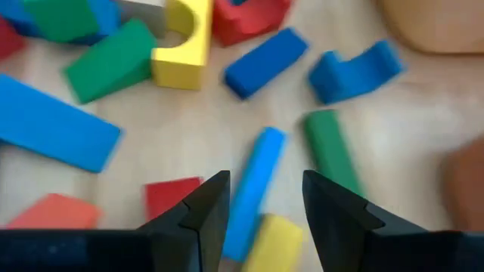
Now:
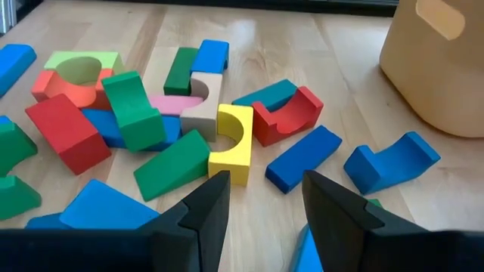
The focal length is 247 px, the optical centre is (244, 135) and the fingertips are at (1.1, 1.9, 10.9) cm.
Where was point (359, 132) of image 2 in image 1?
[328, 39]
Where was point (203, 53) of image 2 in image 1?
out of view
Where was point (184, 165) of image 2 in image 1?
[124, 64]
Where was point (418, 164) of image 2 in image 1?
[382, 76]
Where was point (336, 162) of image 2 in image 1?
[300, 70]
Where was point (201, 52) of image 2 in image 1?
out of view
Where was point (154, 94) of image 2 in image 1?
out of view
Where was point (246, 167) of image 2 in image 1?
[198, 68]
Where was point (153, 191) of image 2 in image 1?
[89, 92]
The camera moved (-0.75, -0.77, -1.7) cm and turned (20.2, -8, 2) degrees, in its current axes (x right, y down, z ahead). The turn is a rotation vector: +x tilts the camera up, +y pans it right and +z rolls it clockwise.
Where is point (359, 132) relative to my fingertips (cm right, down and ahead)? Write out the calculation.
In image 1: (328, 39)
Lens distortion: small
With the camera's turn undone = (328, 39) rotated by (-20.2, 8, -2) degrees = (359, 125)
Disparity in y = 125 - 132 = -7 px, too small to triangulate
Depth by eye ~ 23.9 cm
Right of the camera ~ 11.3 cm
Down from the camera ~ -0.3 cm
Offset = (right, down, depth) - fingertips = (11.3, -0.3, 23.9) - (1.1, 1.9, 10.9) = (10.2, -2.2, 13.0) cm
Between the fingers? no
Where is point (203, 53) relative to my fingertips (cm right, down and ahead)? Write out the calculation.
In image 1: out of view, so can't triangulate
Depth by eye ~ 25.8 cm
Right of the camera = (x - centre x) * depth / focal length = (203 - 244) * 25.8 / 247 = -4.3 cm
Down from the camera = (y - centre y) * depth / focal length = (53 - 135) * 25.8 / 247 = -8.6 cm
Offset = (right, down, depth) - fingertips = (-4.3, -8.6, 25.8) - (1.1, 1.9, 10.9) = (-5.4, -10.5, 14.9) cm
Between the fingers? no
